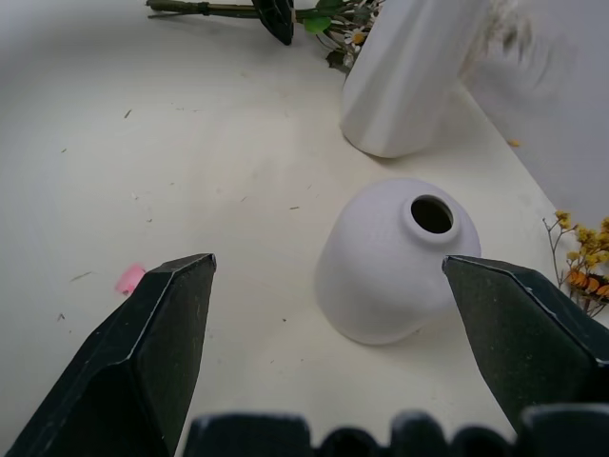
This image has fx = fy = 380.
Query: what is distance of the point at (540, 244) to the camera
a: 92 mm b: 307 mm c: 168 mm
Result: b: 307 mm
Query: how far away is the point at (147, 304) from the camera in this shot
a: 23 mm b: 68 mm c: 40 mm d: 14 mm
Result: b: 68 mm
Query: How far does the point at (161, 191) sit from the point at (508, 180)?
a: 298 mm b: 189 mm
Result: a: 298 mm
Query: Range to the point at (383, 208)?
a: 85 mm b: 179 mm
Result: b: 179 mm
